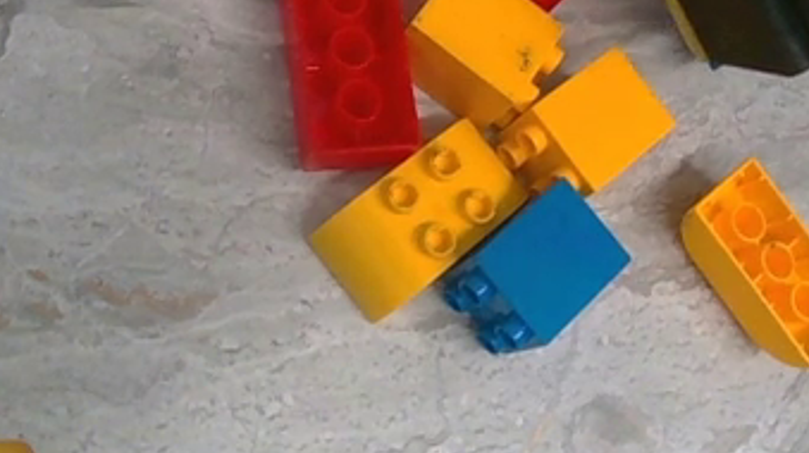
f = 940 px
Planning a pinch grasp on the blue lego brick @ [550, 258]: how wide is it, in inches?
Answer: approx. 1.2 inches
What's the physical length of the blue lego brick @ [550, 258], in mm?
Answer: approx. 49 millimetres
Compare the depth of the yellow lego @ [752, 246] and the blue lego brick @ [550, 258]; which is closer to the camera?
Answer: the blue lego brick
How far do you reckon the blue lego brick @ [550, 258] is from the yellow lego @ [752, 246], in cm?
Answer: approx. 8.0 centimetres
